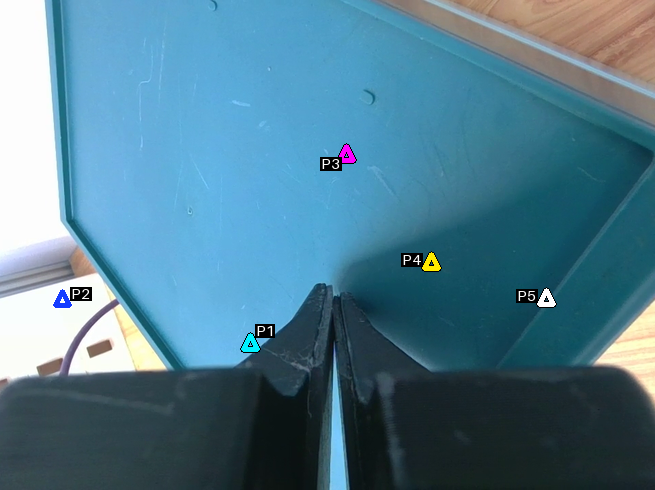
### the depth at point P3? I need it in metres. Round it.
0.14

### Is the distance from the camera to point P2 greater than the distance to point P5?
yep

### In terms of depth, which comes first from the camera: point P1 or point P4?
point P4

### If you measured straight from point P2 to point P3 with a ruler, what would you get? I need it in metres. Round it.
0.80

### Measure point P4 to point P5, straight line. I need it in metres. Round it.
0.03

